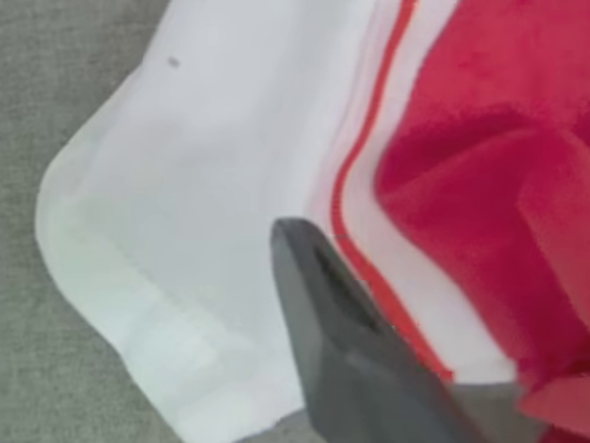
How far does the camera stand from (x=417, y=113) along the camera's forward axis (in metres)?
0.14

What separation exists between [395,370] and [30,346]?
10.5 cm

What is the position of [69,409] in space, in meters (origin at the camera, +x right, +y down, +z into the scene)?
(-0.052, 0.044, 0.161)

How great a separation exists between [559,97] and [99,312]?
3.95 inches

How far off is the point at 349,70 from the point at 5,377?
0.10 metres

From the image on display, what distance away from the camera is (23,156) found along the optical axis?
15.1 centimetres

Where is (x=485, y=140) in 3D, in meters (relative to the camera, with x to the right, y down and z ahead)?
(0.034, -0.016, 0.140)

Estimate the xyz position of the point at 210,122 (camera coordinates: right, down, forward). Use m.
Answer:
(-0.016, -0.019, 0.134)

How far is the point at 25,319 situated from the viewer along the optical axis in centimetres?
15.6

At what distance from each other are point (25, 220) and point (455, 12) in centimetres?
10.0

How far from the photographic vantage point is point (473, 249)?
0.13m

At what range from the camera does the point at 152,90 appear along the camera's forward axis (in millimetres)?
132

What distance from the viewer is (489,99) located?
145 mm

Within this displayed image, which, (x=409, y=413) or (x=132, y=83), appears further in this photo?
(x=132, y=83)

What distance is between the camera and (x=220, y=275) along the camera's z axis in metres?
0.14

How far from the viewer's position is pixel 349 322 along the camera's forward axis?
0.285 ft

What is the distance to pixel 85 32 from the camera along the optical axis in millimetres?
151

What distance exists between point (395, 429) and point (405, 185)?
0.07m

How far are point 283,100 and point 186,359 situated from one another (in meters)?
0.05

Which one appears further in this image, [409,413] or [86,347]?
[86,347]
